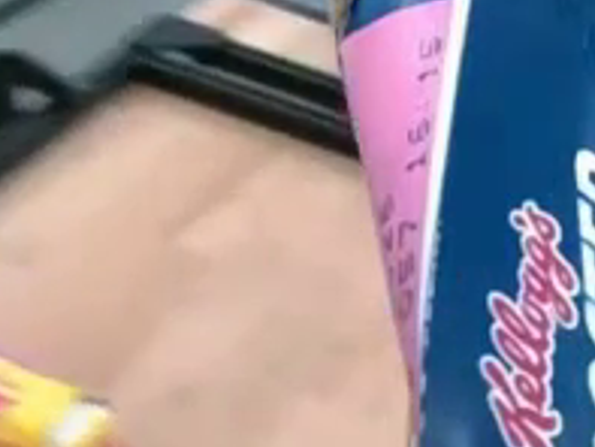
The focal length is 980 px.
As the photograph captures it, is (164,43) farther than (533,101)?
Yes

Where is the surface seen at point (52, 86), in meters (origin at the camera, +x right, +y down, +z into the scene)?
(-0.169, -0.096, 0.744)

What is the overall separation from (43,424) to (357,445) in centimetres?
21.5

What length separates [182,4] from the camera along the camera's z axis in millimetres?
2730

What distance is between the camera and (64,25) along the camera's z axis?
8.504 feet

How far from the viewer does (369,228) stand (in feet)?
2.286

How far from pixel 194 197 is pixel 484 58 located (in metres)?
0.636

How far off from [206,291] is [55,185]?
0.142 metres

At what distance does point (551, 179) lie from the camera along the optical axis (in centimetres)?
7.0

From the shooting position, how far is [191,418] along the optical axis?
54.8cm

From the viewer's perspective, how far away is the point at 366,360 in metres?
0.594

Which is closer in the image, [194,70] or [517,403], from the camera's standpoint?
[517,403]

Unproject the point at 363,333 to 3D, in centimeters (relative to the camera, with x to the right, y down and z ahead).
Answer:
(4.4, 6.9, 61.3)

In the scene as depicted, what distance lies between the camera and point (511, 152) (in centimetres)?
7.1

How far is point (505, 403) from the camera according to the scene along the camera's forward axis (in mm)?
67

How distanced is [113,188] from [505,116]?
646 millimetres

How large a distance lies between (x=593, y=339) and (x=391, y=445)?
0.491 m

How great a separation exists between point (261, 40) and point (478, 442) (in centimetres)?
83.5

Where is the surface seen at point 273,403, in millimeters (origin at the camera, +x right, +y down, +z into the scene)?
(-12, 103, 562)

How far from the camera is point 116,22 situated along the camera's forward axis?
2619 mm
